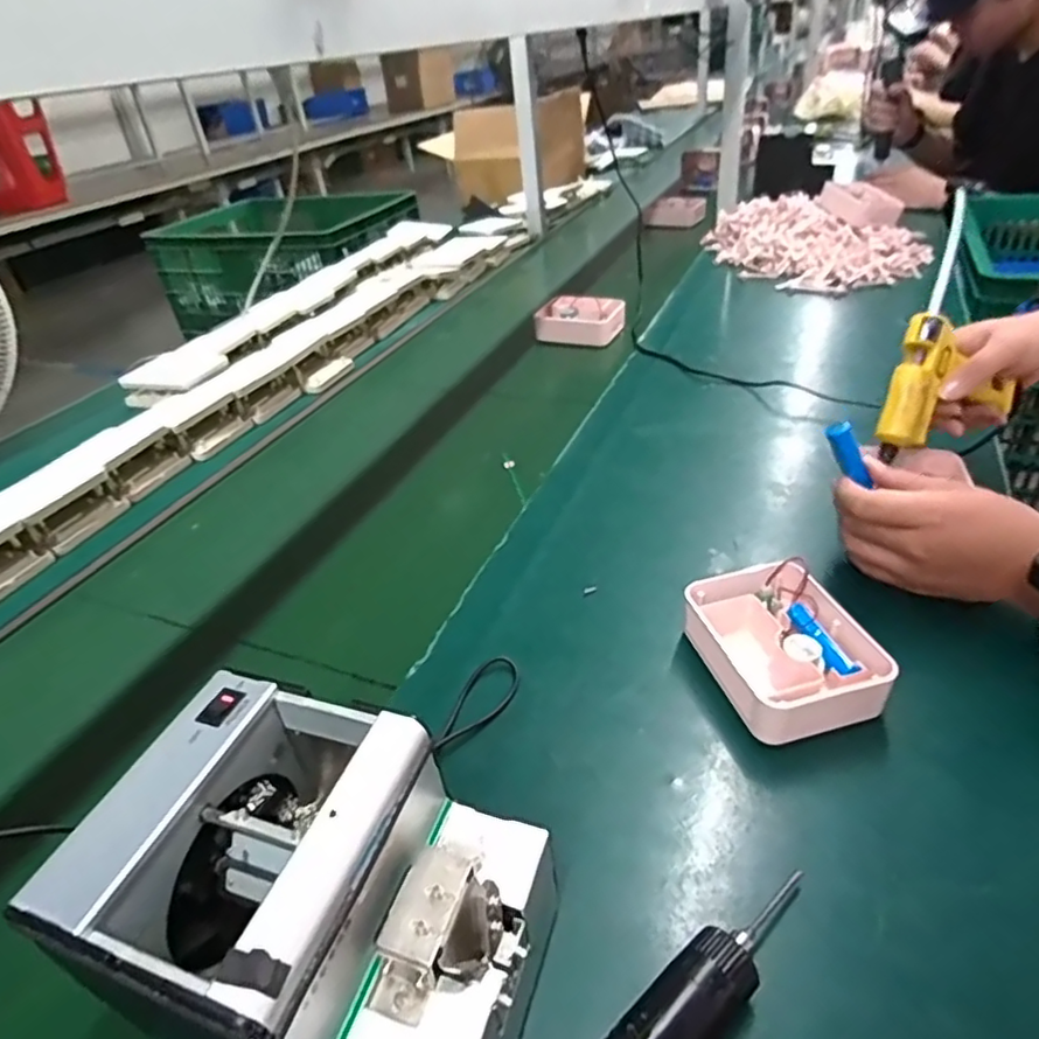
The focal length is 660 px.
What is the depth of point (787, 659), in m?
0.46
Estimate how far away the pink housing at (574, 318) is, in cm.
106.4
